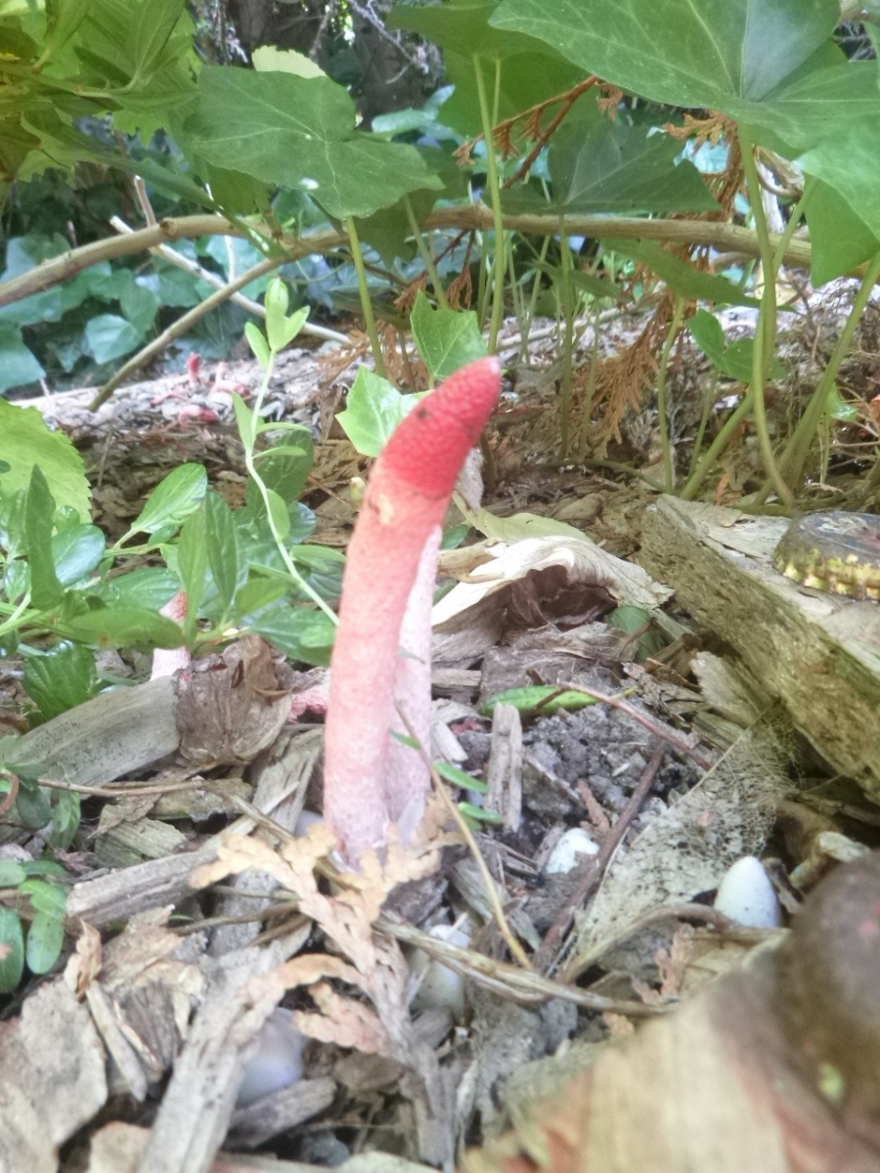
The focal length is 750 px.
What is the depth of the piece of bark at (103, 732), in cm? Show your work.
Opposite edges: (6, 763), (175, 687)
True size: about 4.4 cm
Size in pixels = sqrt((175 - 6)^2 + (763 - 687)^2) = 185 px
Depth = focal length * true size / size in pixels = 750 * 4.4 / 185 = 17.8 cm
